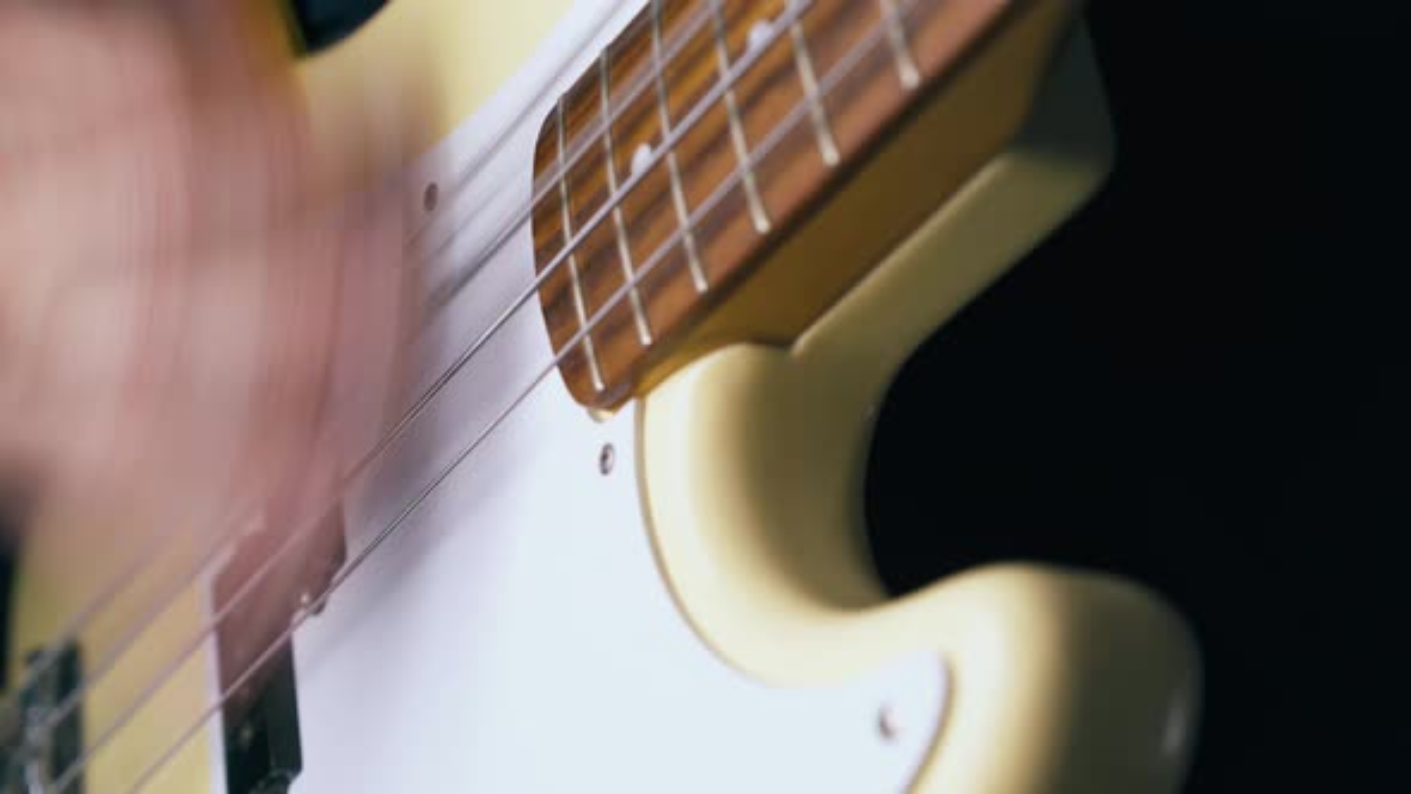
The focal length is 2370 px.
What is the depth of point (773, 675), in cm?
43.1
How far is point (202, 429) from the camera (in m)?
0.533
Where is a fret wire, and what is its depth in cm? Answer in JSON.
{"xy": [618, 204], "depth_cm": 47.3}
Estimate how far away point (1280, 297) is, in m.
0.564
